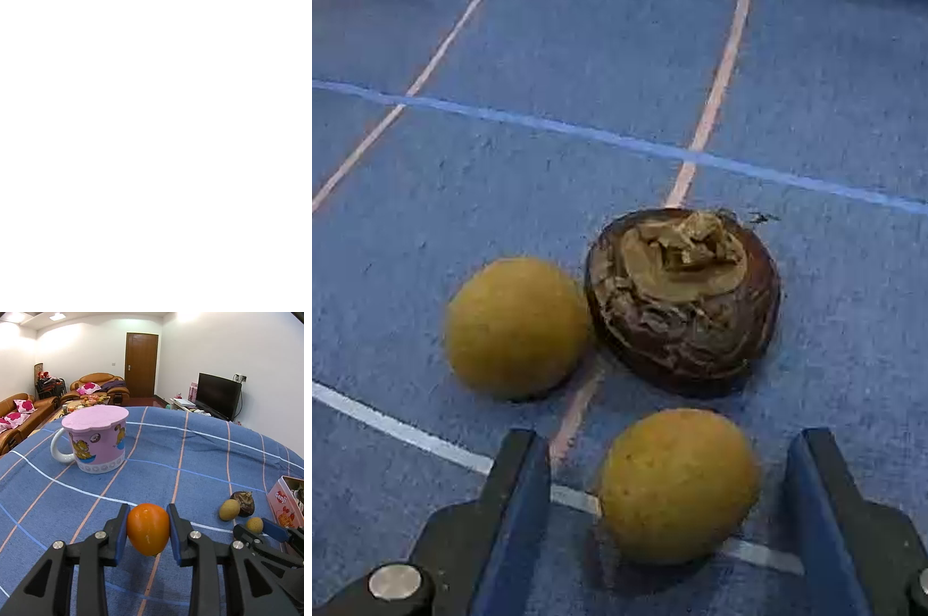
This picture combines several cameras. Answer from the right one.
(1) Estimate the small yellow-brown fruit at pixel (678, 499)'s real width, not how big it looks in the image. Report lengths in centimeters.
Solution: About 2.7 centimeters
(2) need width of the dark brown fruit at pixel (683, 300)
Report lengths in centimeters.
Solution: About 3.7 centimeters
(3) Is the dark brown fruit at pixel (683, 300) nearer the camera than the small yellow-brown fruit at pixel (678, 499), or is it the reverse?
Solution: The small yellow-brown fruit
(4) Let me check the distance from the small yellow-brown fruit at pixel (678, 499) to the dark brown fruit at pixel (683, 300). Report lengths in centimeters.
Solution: About 3.8 centimeters
